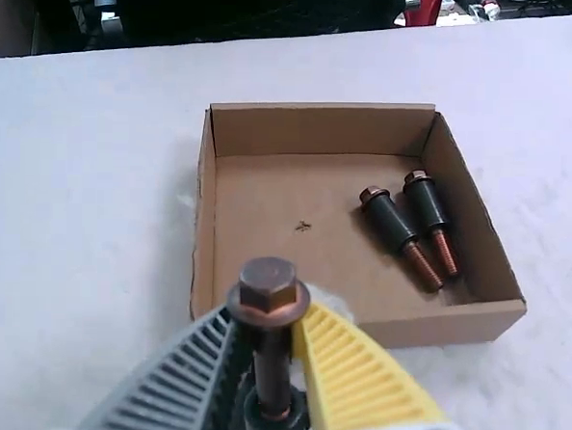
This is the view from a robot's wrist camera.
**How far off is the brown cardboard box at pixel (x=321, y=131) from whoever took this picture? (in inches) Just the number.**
12.2

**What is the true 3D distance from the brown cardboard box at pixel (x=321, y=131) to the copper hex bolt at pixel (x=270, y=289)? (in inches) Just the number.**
8.4

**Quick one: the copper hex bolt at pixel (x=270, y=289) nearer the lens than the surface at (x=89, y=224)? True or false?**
true

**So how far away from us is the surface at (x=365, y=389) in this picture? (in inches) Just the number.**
3.5

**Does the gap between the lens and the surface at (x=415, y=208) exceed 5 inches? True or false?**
true

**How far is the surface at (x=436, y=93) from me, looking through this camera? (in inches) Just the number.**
15.1

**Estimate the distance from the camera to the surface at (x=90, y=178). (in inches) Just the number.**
12.2

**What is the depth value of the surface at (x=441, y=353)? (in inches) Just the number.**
9.4

